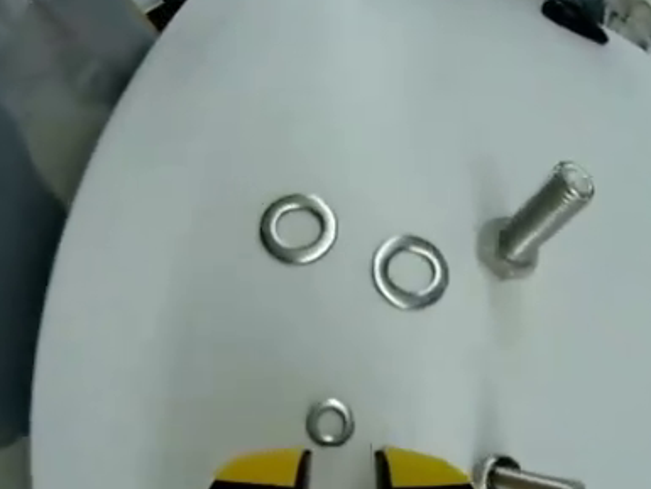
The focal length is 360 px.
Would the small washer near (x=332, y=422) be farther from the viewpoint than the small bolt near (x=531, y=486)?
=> yes
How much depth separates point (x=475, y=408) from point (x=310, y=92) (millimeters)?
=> about 82 millimetres
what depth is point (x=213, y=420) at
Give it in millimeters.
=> about 128 millimetres
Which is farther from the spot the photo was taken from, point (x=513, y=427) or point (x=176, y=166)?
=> point (x=176, y=166)
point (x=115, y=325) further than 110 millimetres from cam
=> yes
